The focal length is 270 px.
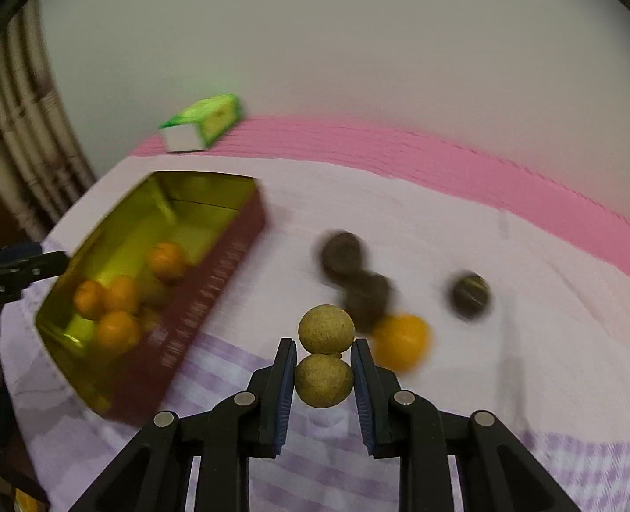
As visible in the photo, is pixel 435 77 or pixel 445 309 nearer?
pixel 445 309

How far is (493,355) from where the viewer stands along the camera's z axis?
16.2cm

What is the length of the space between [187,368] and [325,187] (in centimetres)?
23.3

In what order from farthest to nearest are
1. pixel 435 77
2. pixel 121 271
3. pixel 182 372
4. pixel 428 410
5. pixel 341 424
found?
1. pixel 435 77
2. pixel 121 271
3. pixel 182 372
4. pixel 341 424
5. pixel 428 410

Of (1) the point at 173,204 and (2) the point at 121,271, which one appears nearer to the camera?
(2) the point at 121,271

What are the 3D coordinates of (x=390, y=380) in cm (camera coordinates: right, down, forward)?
(2.7, 4.4, 8.8)

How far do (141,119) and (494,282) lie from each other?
0.842 m

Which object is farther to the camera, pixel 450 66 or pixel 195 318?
pixel 450 66

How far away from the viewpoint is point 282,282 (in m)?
0.222

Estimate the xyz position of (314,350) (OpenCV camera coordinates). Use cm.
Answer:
(-0.1, 4.1, 11.4)

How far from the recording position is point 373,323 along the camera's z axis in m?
0.174

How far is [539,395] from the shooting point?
0.131m

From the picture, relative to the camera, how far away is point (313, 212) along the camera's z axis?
27.7 cm

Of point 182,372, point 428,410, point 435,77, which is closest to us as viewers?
point 428,410

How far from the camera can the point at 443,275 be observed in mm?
215

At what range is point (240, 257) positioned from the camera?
23.6cm

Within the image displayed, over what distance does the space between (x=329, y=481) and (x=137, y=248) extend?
298 mm

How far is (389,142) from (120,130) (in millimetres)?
802

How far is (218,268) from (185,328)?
0.182ft

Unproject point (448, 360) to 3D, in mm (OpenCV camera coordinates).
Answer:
(96, 74, 166)

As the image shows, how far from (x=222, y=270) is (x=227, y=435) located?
16.7 cm

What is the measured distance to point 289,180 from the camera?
31.9cm

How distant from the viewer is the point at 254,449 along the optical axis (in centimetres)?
6.1
